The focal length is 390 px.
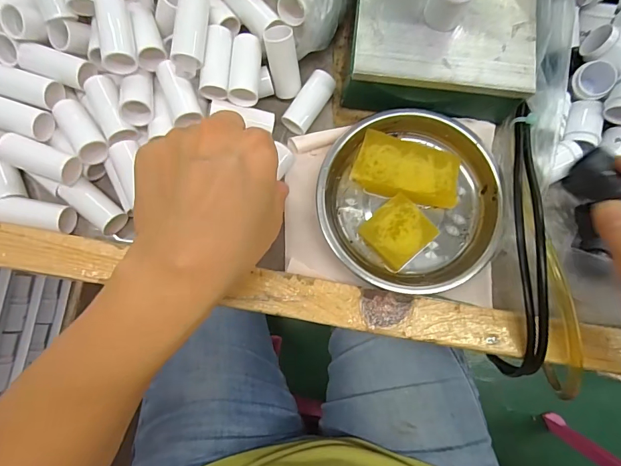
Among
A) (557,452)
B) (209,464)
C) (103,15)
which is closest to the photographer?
(103,15)

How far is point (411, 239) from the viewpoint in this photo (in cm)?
27.2

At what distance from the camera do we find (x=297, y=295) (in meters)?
0.26

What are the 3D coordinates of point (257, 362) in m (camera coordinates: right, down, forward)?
(-0.061, 0.148, 0.441)

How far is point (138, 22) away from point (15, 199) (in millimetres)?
150

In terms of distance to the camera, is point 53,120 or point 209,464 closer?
point 53,120

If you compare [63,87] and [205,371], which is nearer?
[63,87]

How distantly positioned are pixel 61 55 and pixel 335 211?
0.22 meters

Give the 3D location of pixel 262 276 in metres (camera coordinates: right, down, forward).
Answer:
(-0.032, 0.029, 0.258)

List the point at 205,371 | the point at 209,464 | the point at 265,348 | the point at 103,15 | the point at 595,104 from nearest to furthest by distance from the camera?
the point at 103,15, the point at 595,104, the point at 209,464, the point at 205,371, the point at 265,348

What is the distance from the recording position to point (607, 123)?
0.933 ft

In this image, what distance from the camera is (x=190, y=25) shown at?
10.10 inches

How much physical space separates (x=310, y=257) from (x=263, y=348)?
0.23 metres

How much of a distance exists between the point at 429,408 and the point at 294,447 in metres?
0.13

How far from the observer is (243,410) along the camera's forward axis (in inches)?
15.32

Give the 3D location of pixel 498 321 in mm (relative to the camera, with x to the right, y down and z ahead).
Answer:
(125, 58, 256)

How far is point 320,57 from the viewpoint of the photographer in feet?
1.00

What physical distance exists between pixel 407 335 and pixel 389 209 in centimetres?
8.7

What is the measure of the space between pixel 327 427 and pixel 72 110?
1.234 ft

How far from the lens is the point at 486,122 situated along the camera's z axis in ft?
0.98

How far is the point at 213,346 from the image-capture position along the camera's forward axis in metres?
0.43

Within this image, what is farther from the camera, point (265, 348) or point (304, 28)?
point (265, 348)

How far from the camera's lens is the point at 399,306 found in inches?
10.09
